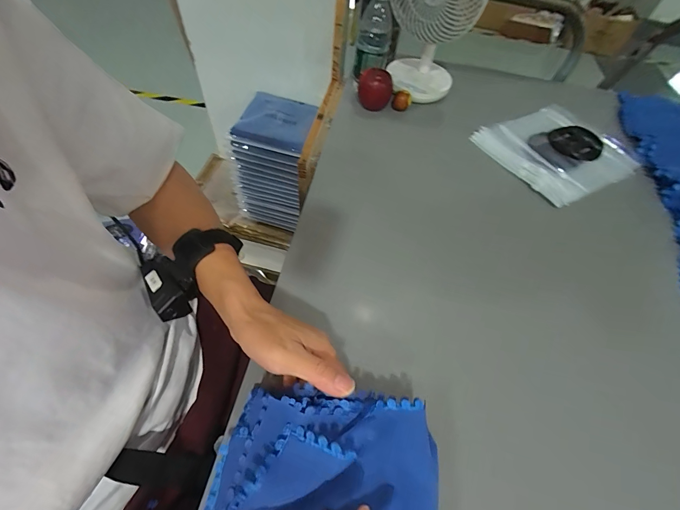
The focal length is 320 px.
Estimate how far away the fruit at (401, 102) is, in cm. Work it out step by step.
Edges: (401, 90), (401, 111)
Real size ≈ 4.1 cm
Apparent size = 111 − 90 = 21 px
Distance from the camera = focal length × real size ÷ apparent size = 320 × 4.1 ÷ 21 = 62.5 cm
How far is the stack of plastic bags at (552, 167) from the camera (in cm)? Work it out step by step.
Edges: (470, 138), (639, 167)
Real size ≈ 31.0 cm
Apparent size = √((639 − 470)² + (167 − 138)²) = 171 px
Distance from the camera = focal length × real size ÷ apparent size = 320 × 31.0 ÷ 171 = 58.0 cm
